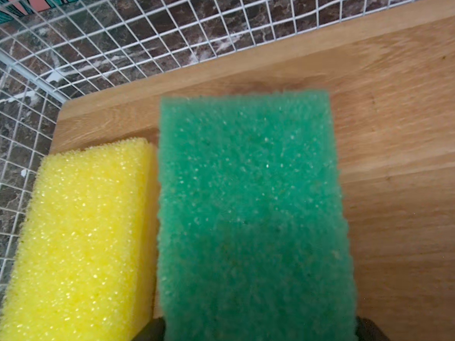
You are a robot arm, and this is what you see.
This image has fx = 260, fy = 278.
the yellow sponge at pixel (78, 259) L/R of the gripper: Left
TCP to the yellow sponge at pixel (78, 259) along tool axis: 33 mm
